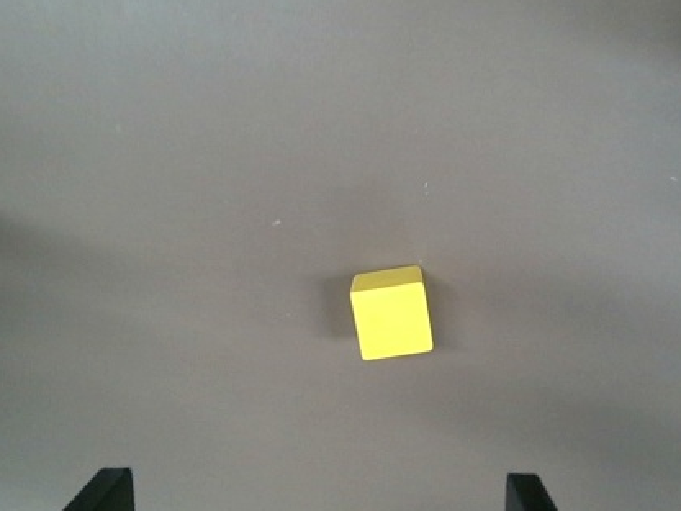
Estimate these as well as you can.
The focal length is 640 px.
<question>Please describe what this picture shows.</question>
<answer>A small yellow cube sits on a plain grey surface, with two black gripper tips showing at the bottom edge.</answer>
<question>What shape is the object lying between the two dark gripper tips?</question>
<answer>It is shaped like a cube with slightly rounded corners.</answer>
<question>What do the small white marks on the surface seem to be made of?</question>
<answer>Possibly lint or bits of debris</answer>
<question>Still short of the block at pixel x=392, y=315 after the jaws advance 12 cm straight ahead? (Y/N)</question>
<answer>Y</answer>
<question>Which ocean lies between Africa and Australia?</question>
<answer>The Indian Ocean lies between Africa and Australia.</answer>
